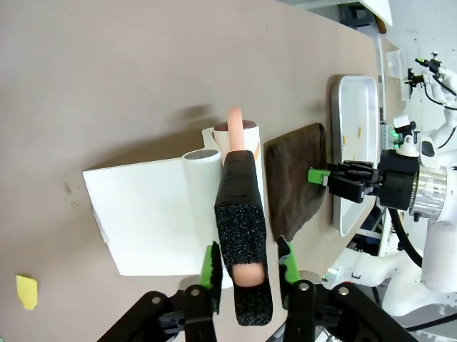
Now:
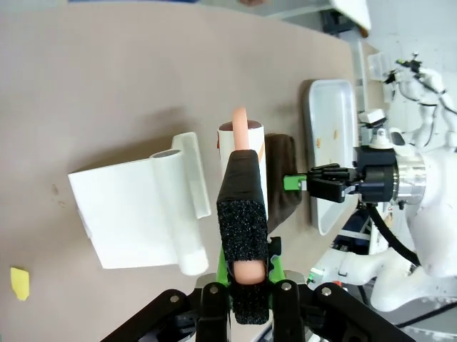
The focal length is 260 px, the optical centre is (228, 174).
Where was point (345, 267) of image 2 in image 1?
[359, 269]
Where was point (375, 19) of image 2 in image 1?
[395, 15]
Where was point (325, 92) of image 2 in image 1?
[350, 88]
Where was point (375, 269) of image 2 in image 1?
[388, 272]
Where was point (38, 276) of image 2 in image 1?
[46, 283]
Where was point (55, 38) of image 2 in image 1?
[70, 16]
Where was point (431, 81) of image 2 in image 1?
[450, 82]
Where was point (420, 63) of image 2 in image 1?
[440, 62]
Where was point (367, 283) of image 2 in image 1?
[380, 284]
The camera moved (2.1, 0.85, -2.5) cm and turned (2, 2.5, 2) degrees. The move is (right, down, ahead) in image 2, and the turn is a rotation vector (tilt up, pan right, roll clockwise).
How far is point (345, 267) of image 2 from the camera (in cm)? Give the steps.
Match in image 1: (359, 269)
Lens distortion: too large to triangulate
Depth ≈ 80.8 cm
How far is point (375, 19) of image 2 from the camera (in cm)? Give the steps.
Match in image 1: (395, 15)
Lens distortion: too large to triangulate
Depth ≈ 266.8 cm
